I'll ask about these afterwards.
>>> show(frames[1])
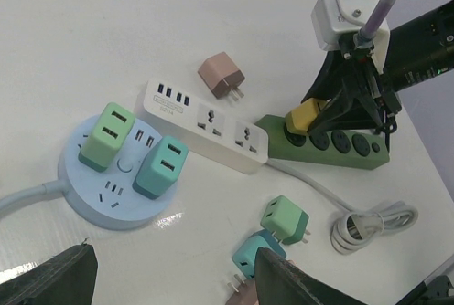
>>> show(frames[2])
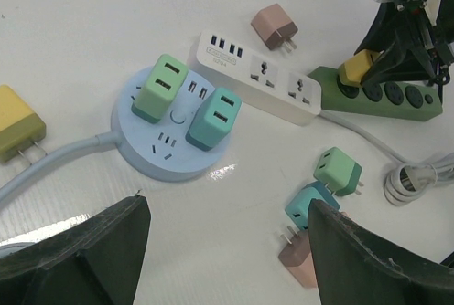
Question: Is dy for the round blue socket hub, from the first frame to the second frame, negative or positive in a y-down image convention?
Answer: negative

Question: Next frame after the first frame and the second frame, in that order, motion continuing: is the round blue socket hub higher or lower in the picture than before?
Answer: higher

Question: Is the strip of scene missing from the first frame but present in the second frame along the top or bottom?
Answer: bottom

